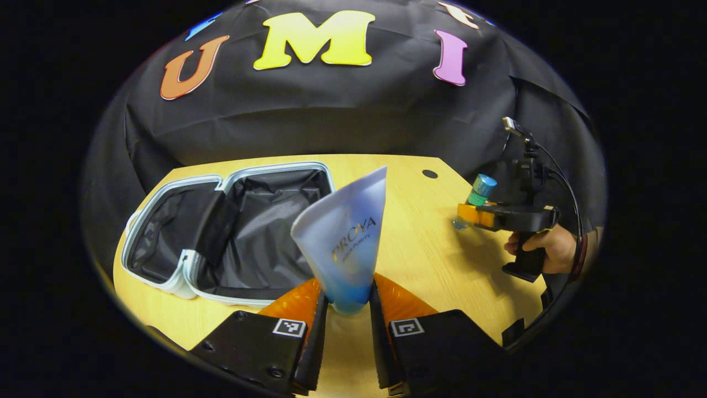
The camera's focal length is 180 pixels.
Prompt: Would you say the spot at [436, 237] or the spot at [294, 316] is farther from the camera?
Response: The spot at [436, 237].

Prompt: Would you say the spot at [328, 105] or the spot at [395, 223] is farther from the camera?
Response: The spot at [328, 105].

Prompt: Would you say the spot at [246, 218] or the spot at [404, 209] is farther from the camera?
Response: The spot at [404, 209].

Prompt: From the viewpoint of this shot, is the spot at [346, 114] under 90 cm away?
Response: Yes.

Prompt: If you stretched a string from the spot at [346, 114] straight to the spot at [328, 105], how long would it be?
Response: Approximately 6.3 cm.

